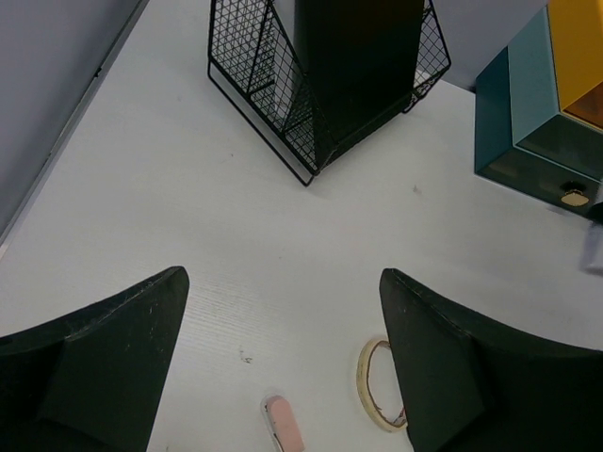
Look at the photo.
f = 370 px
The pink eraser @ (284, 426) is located 29.2 centimetres from the end effector's fingertips.
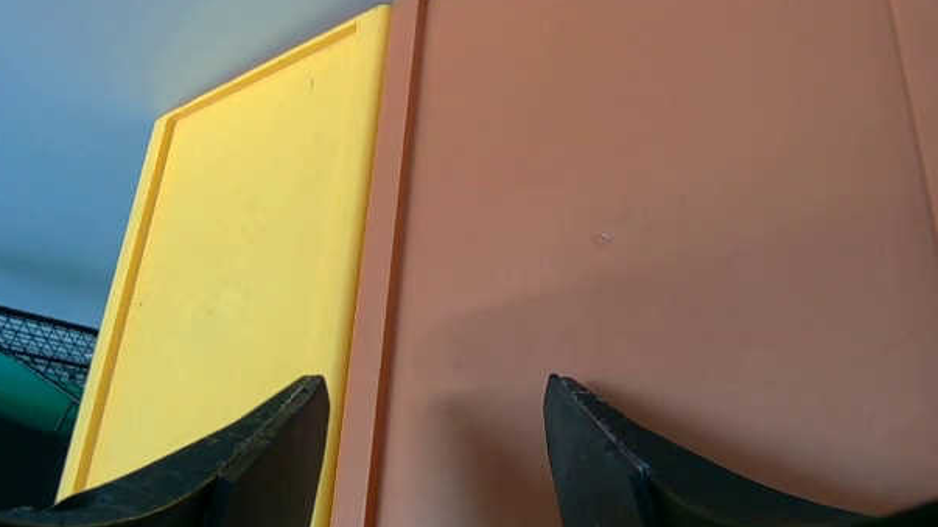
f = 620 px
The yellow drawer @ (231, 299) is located 13.8 centimetres from the end effector's fingertips.
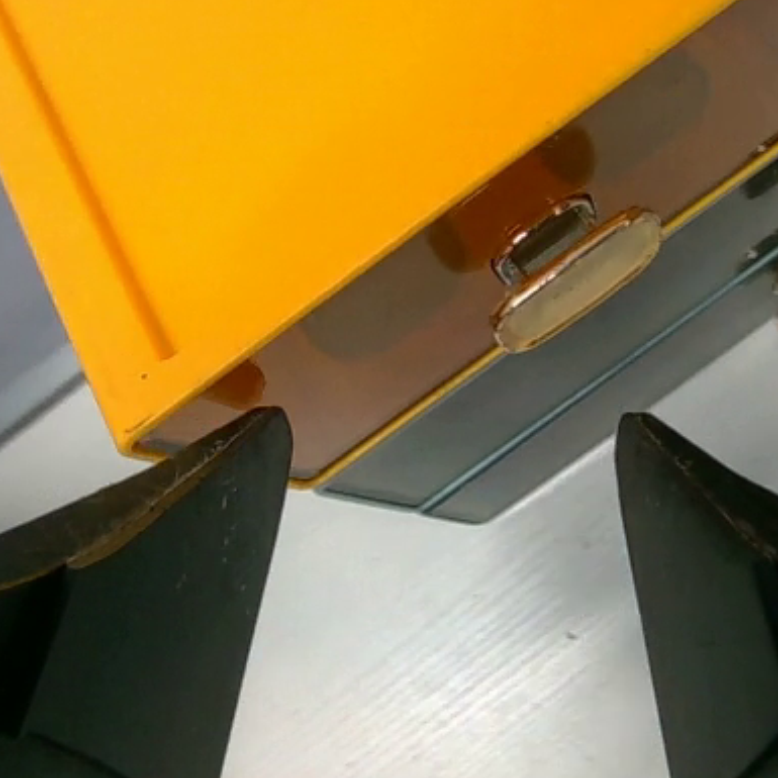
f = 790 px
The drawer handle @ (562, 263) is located 3.7 centimetres from the end effector's fingertips.
